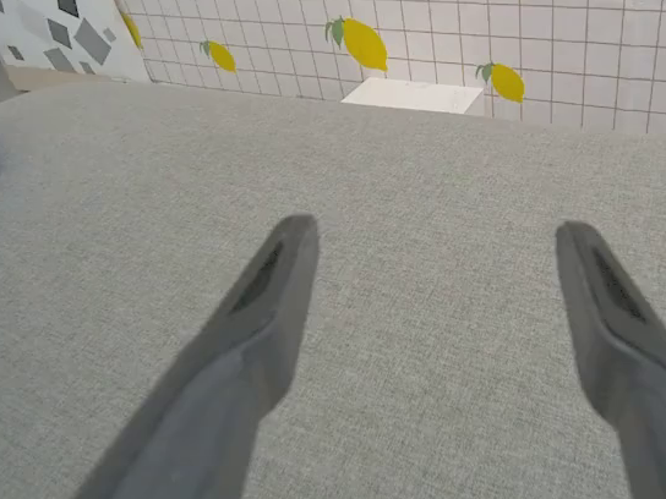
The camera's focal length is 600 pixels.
What distance is point 438,170 from the camera at? -> The depth is 370 mm.
What is the Euclidean distance between point 110,210 and point 180,257? -> Roughly 83 mm.
which is deeper point 183,301 or point 145,493 -> Point 183,301, by depth.
How far back from the lens is point 110,210? -> It's 399 mm away.
What's the range from the camera to point 266,350? -> Around 88 mm.
How far back from the lens is point 300,280? -> That's 100 mm.
